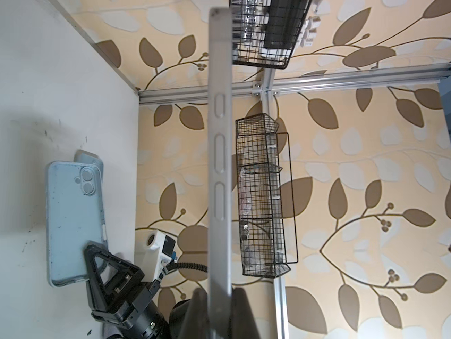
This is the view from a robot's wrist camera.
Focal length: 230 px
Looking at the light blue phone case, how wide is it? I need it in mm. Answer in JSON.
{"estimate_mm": 80}
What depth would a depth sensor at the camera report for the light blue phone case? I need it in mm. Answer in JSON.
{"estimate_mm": 328}
